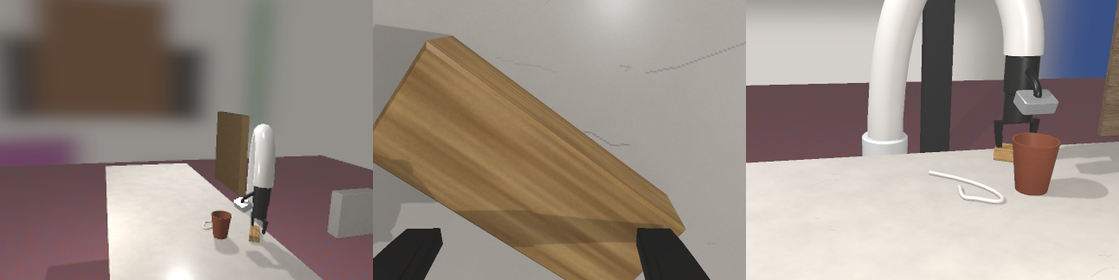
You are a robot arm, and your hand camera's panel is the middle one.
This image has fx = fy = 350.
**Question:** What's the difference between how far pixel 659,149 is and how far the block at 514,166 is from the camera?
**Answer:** ~2.3 centimeters

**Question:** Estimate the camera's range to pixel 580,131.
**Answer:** ~11.6 centimeters

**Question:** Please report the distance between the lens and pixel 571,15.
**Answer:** ~10.6 centimeters

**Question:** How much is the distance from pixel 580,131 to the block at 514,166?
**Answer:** ~2.9 centimeters

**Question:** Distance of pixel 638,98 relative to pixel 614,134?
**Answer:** ~1.5 centimeters

